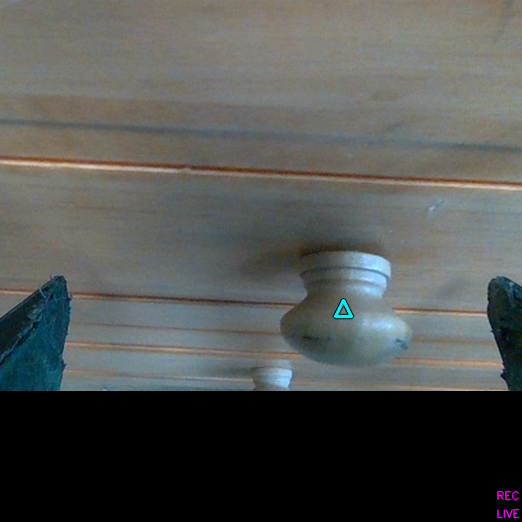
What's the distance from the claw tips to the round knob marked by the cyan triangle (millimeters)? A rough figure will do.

16

